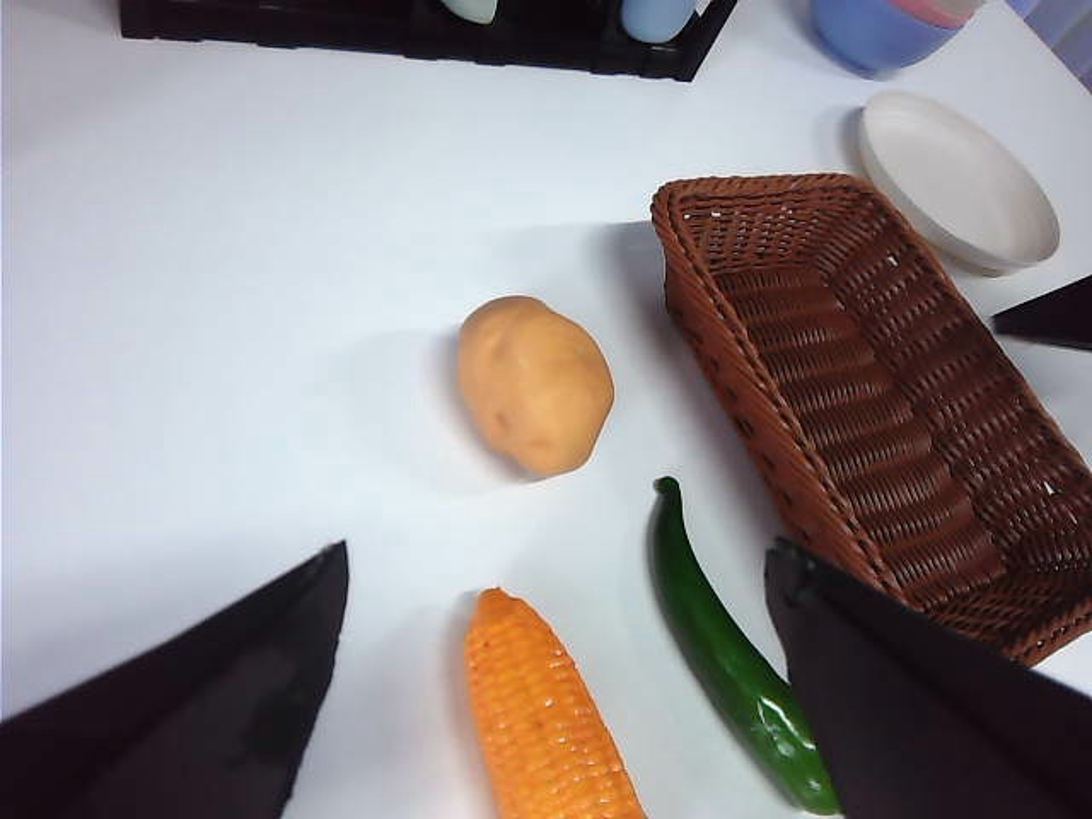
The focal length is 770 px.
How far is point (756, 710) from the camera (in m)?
0.32
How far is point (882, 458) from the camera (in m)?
0.45
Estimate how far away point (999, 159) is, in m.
0.71
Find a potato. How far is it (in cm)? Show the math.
Pixel: (536, 384)
Opposite edges: (459, 341), (601, 424)
Apparent size = √((601 − 459)² + (424 − 341)²) = 164 px
Real size ≈ 7.4 cm
Distance from the camera = focal length × real size ÷ apparent size = 770 × 7.4 ÷ 164 = 34.7 cm
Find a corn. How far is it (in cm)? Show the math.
Pixel: (555, 766)
Opposite edges: (480, 737), (589, 694)
Apparent size = √((589 − 480)² + (737 − 694)²) = 117 px
Real size ≈ 4.2 cm
Distance from the camera = focal length × real size ÷ apparent size = 770 × 4.2 ÷ 117 = 27.6 cm
